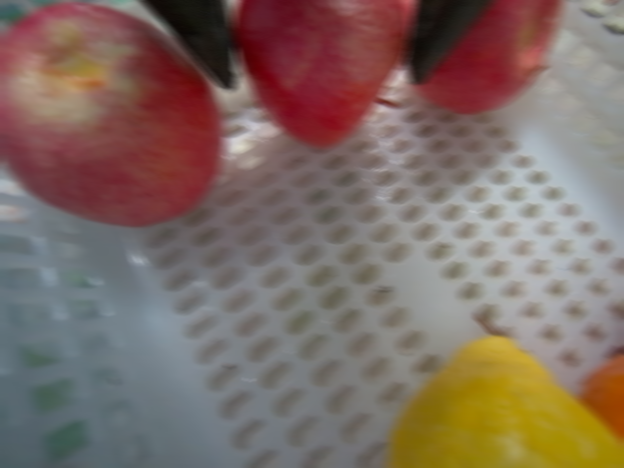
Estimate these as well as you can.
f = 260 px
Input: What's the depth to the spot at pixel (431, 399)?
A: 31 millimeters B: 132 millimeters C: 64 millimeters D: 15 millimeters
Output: C
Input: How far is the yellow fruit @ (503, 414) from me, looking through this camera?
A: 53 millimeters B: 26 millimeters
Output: A
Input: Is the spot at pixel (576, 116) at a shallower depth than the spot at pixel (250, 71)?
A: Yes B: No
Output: B
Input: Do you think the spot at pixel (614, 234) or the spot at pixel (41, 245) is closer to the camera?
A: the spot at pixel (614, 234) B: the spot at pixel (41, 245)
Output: B
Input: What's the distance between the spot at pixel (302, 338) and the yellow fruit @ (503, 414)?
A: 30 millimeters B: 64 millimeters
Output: B
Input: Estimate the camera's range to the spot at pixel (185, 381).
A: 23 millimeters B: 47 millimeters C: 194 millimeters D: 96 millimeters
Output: D
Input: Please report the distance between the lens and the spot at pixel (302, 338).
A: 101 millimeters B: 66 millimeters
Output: A
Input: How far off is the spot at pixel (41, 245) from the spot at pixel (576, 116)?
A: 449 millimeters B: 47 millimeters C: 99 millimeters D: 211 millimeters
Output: D
